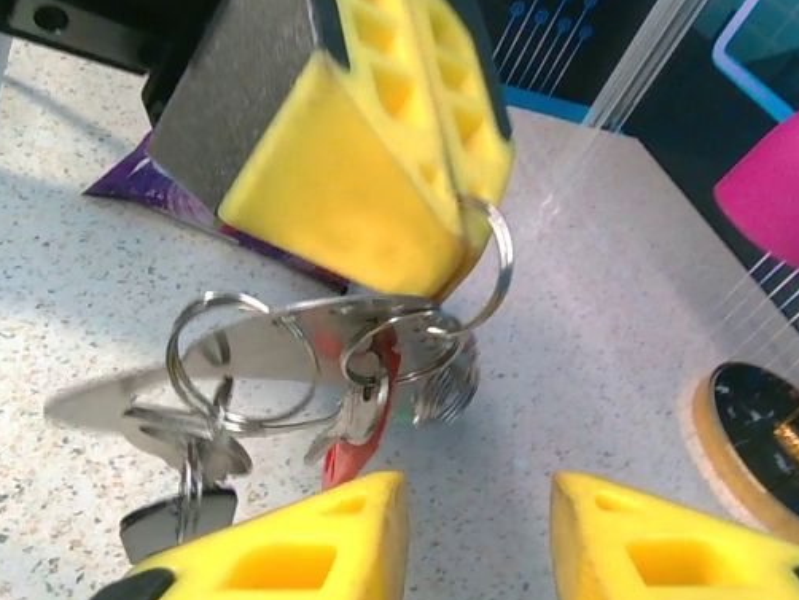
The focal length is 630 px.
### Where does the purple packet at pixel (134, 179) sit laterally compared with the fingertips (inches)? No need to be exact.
left: 8

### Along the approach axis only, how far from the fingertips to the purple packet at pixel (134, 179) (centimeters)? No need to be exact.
29

